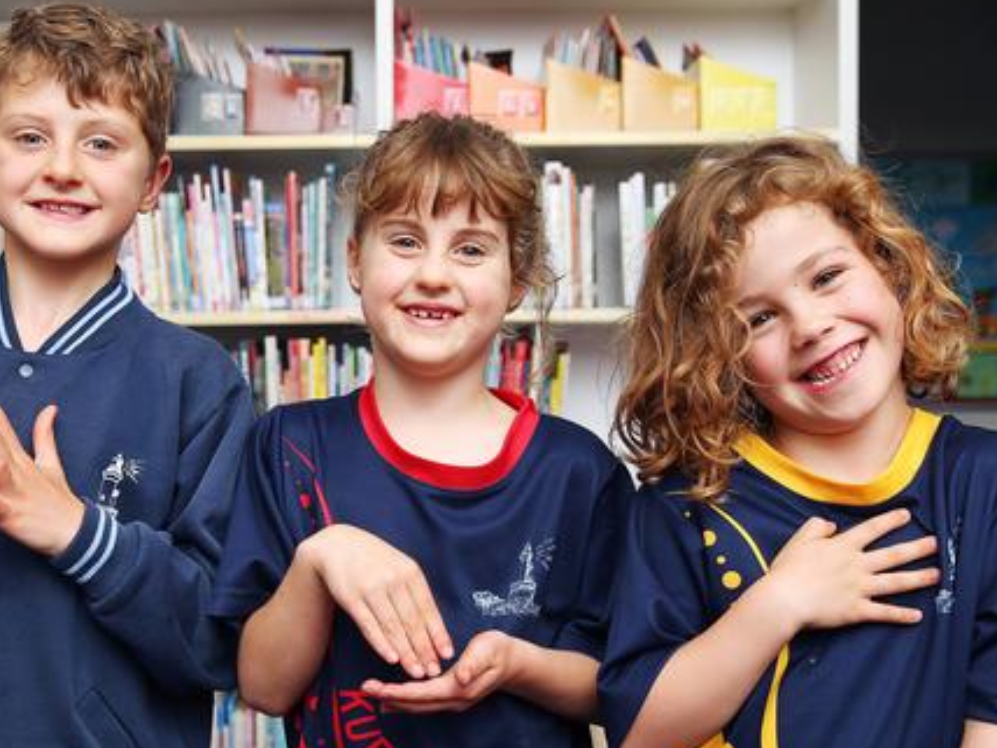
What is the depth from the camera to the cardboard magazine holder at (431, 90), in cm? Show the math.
Opposite edges: (394, 90), (468, 90)
Real size across the view ≈ 14.4 cm
Size in the image = 468 - 394 = 74 px
Focal length ≈ 1370 px
Distance from the camera = focal length × real size / size in the image = 1370 × 14.4 / 74 = 266.6 cm
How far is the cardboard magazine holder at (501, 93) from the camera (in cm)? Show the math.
Opposite edges: (467, 89), (544, 115)
Real size across the view ≈ 15.8 cm
Size in the image = √((544 - 467)² + (115 - 89)²) = 81 px
Distance from the camera = focal length × real size / size in the image = 1370 × 15.8 / 81 = 267.2 cm
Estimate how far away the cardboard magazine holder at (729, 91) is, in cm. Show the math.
Opposite edges: (697, 95), (777, 95)
Real size across the view ≈ 15.9 cm
Size in the image = 777 - 697 = 80 px
Distance from the camera = focal length × real size / size in the image = 1370 × 15.9 / 80 = 272.3 cm
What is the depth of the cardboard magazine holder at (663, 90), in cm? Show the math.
Opposite edges: (620, 94), (697, 94)
Real size across the view ≈ 15.2 cm
Size in the image = 697 - 620 = 77 px
Distance from the camera = focal length × real size / size in the image = 1370 × 15.2 / 77 = 270.4 cm
